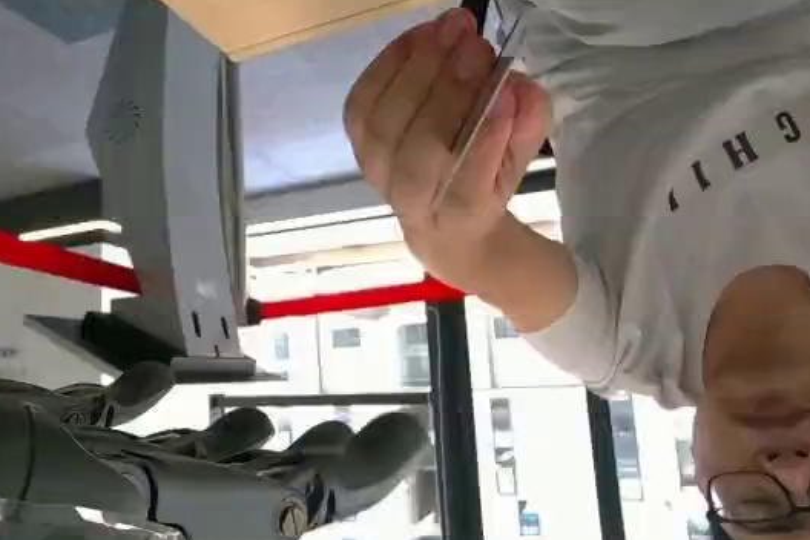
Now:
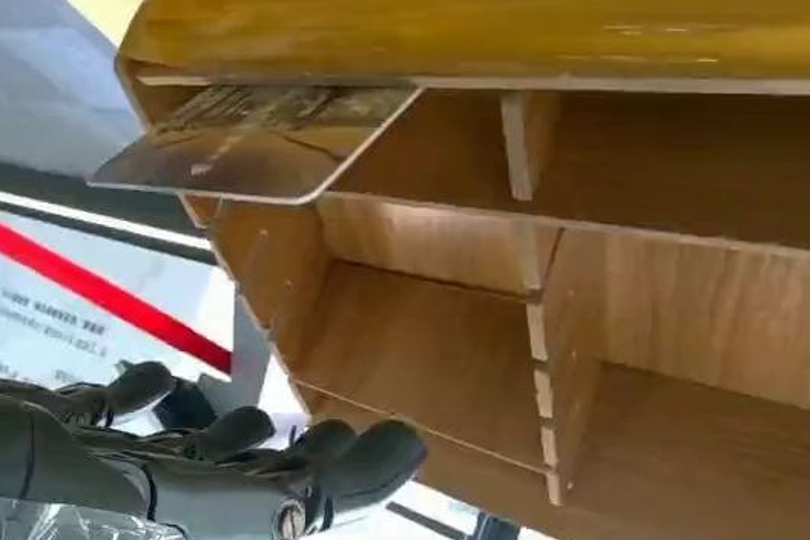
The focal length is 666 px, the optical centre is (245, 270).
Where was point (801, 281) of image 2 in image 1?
out of view
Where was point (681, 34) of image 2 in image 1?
out of view
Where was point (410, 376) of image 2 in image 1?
out of view
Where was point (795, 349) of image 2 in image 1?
out of view
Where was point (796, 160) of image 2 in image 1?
out of view
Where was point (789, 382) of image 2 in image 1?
out of view
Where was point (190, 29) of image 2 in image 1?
out of view
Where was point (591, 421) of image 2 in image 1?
out of view
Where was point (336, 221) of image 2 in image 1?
out of view
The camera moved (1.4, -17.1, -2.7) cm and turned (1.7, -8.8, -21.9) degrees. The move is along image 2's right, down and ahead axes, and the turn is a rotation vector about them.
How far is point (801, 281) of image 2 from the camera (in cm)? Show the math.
Match in image 1: out of view, so can't triangulate
Depth by eye ≈ 15.8 cm
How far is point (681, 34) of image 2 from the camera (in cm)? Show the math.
Match in image 1: out of view, so can't triangulate
Depth by eye ≈ 9.5 cm
